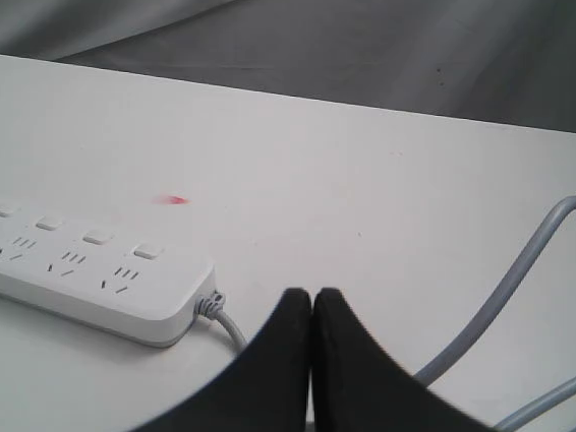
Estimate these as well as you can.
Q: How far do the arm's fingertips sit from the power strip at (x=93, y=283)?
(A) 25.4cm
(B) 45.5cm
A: A
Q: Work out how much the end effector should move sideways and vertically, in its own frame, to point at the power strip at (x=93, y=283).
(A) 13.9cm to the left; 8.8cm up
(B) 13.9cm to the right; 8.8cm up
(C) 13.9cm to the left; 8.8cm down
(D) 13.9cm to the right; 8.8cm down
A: C
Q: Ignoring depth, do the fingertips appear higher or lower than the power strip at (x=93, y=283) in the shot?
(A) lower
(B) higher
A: A
